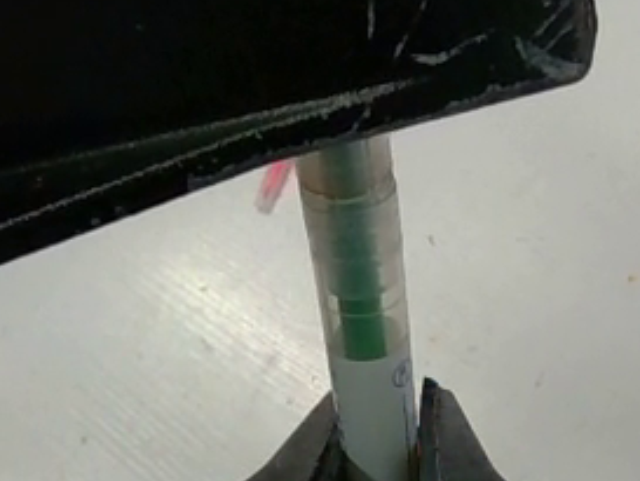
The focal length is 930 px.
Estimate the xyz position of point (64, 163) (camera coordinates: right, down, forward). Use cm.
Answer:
(-2.2, -0.7, 8.4)

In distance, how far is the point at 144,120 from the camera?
0.081m

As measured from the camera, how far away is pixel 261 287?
0.498 m

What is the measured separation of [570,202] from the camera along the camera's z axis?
491 millimetres

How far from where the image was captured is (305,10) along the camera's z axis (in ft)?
0.245

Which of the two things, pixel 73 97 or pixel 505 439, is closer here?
pixel 73 97

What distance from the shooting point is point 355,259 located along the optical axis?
3.91 inches

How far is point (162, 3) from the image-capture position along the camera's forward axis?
7.6 centimetres

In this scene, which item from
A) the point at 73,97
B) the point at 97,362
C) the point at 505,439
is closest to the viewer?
the point at 73,97

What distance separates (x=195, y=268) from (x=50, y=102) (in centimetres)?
43.0

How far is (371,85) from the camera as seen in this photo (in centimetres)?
7.7

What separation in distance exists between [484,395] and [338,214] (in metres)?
0.378

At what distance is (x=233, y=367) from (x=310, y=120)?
41.3 cm

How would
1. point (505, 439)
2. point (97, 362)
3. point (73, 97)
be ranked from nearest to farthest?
point (73, 97)
point (505, 439)
point (97, 362)

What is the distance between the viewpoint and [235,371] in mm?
482

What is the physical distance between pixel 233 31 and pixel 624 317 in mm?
423

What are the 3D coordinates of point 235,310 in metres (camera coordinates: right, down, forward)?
(-0.044, 0.038, 0.495)

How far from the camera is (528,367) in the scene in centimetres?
45.9

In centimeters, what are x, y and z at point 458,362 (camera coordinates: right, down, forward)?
(7.1, 6.3, 46.6)

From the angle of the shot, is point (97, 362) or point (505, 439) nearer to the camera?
point (505, 439)

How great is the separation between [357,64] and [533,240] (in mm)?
425
